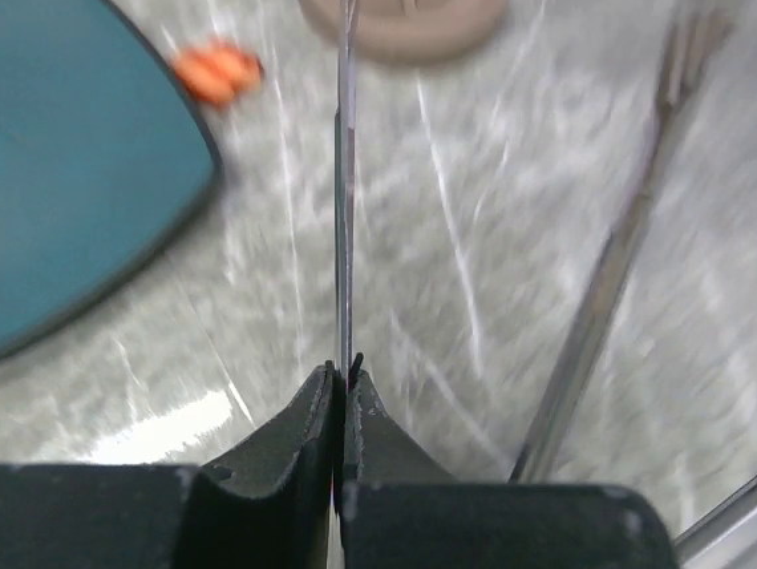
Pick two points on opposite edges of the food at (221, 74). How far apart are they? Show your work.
Actual size ≈ 2.9 cm
Endpoints: (205, 48), (235, 96)
Size in pixels = √((235 − 205)² + (96 − 48)²) = 57 px
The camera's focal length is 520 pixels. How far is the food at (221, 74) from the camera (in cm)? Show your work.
Distance = focal length × actual size ÷ size in pixels = 520 × 2.9 ÷ 57 = 26.5 cm
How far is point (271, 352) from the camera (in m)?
0.228
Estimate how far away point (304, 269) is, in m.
0.240
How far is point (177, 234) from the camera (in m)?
0.238
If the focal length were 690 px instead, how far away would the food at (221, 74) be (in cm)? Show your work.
Distance = focal length × actual size ÷ size in pixels = 690 × 2.9 ÷ 57 = 35.1 cm
